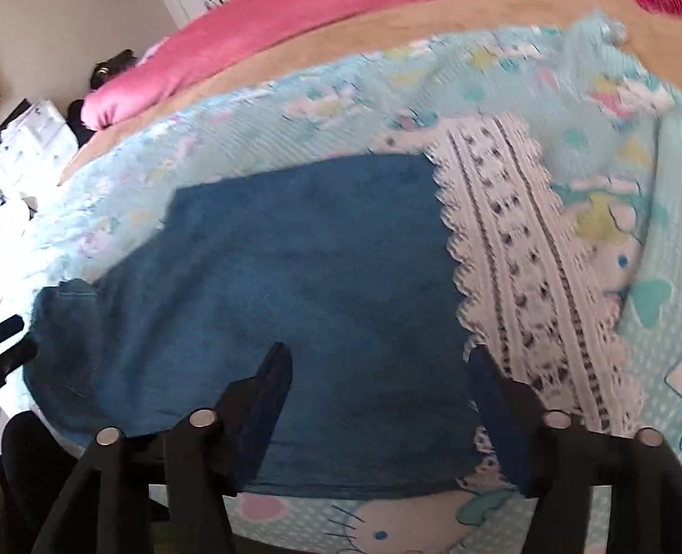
If I'm looking through this camera, how far away is the pants at (292, 299)? Answer: 7.9 inches
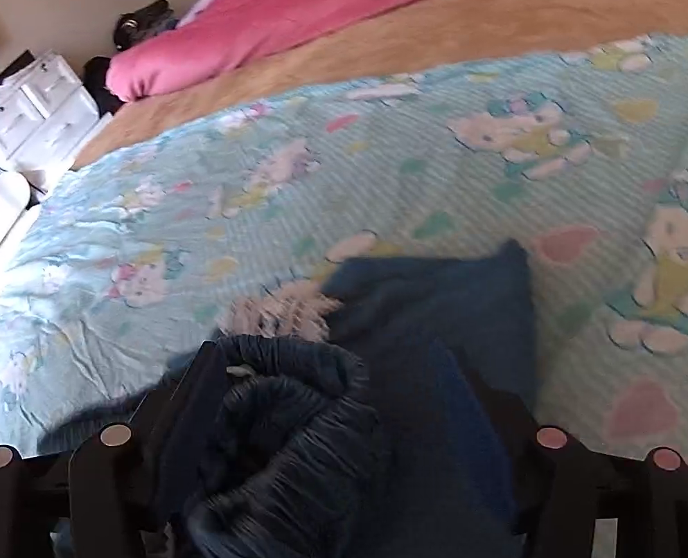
If I'm looking through this camera, how far away is the elastic waistband at (288, 415)? Answer: 6.0 inches
